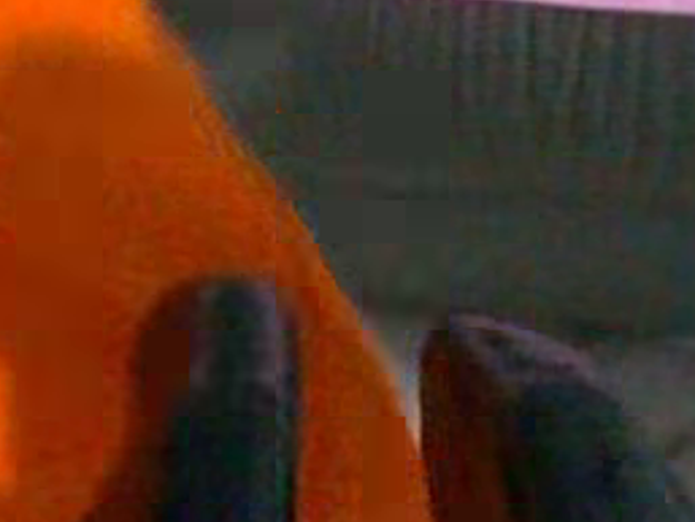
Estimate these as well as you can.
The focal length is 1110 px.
Along the camera's viewing axis, the spot at pixel (609, 323) is 95 centimetres out.
The range offset of the spot at pixel (672, 361) beyond the spot at pixel (412, 14) is 24 centimetres.
Measured from the camera, the spot at pixel (258, 431) is 7 centimetres away.
Straight-line distance, the spot at pixel (325, 315) to the spot at pixel (412, 14): 66 centimetres.
Straight-line distance, the spot at pixel (412, 74) to the spot at pixel (258, 431): 72 centimetres.
